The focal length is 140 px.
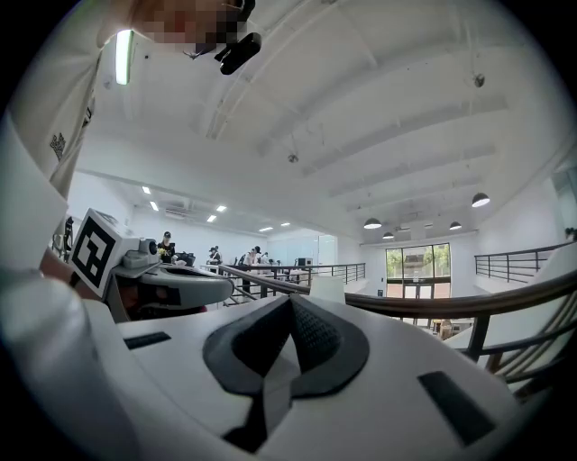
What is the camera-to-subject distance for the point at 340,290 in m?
0.454

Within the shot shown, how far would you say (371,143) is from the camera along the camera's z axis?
2.654m

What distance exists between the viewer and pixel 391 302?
0.496m
